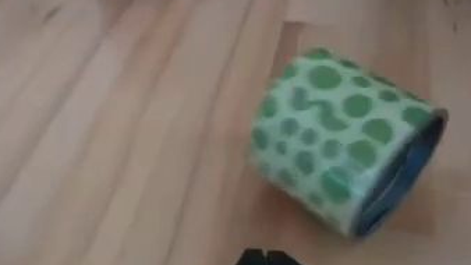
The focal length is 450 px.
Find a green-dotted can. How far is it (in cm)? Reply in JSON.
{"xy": [349, 138], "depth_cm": 16.3}
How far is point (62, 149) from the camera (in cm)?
24.5
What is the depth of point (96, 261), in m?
0.204
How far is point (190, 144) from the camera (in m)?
0.242
